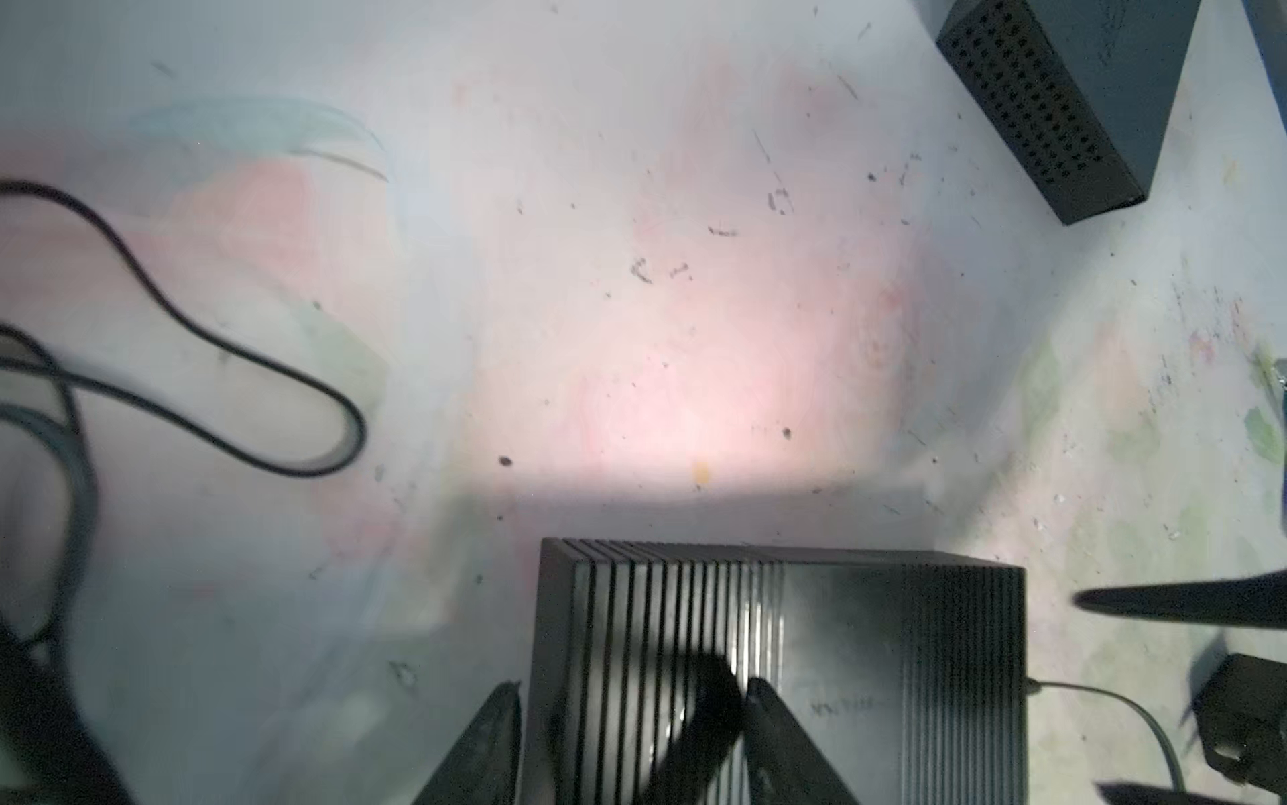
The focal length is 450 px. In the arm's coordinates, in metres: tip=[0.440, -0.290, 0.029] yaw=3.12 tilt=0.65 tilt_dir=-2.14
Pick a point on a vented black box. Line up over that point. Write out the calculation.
Vented black box: pixel (1066, 68)
Going straight down, the gripper lands at: (621, 701)
Offset right in the image ≈ 0.172 m
Offset up in the image ≈ 0.182 m
Image right, in the arm's axes = (cos(yaw), sin(yaw)) = (cos(3.12), sin(3.12)) = (-1.000, 0.022)
Image up, in the arm's axes = (-sin(yaw), cos(yaw)) = (-0.022, -1.000)
Move = offset right * image right + offset up * image up = 0.172 * (-1.000, 0.022) + 0.182 * (-0.022, -1.000) = (-0.176, -0.178) m
Goal = tip + move = (0.440, -0.290) + (-0.176, -0.178) = (0.264, -0.468) m
Length of the move = sqrt((-0.176)^2 + (-0.178)^2) = 0.250 m
Lined up before moving (within 0.02 m)? 0.250 >= 0.02, so no
